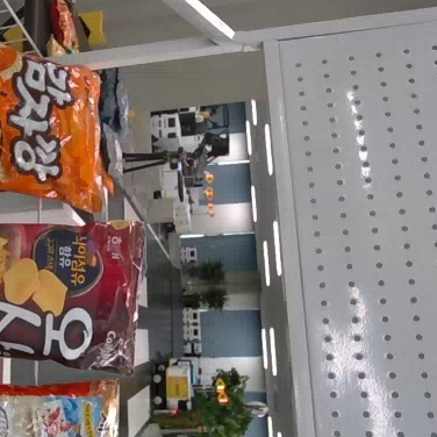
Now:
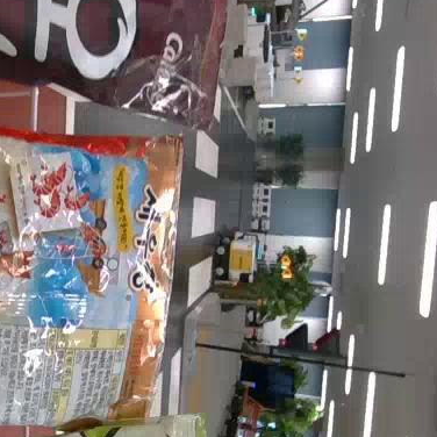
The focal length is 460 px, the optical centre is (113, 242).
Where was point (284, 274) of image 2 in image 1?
[220, 399]
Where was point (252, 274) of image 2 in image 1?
[190, 401]
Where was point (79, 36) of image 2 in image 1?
[65, 342]
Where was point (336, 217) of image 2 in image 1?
[262, 337]
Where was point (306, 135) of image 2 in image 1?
[225, 261]
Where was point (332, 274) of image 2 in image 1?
[267, 394]
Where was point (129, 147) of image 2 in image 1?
[90, 389]
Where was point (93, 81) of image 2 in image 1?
[71, 361]
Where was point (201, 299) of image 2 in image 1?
[142, 431]
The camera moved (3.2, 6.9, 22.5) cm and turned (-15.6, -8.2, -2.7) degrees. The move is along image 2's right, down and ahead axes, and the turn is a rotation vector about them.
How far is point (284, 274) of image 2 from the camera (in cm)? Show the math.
Match in image 1: (220, 399)
Lens distortion: small
With the camera's turn undone = (220, 399) rotated by (15.6, 8.2, 2.7) degrees = (280, 278)
Shift in x = 280 − 284 = -4 px, too small to triangulate
Depth ≈ 667.5 cm
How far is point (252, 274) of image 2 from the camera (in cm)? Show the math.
Match in image 1: (190, 401)
Lens distortion: small
With the camera's turn undone = (190, 401) rotated by (15.6, 8.2, 2.7) degrees = (249, 277)
Shift in x = 249 − 252 = -3 px, too small to triangulate
Depth ≈ 668.3 cm
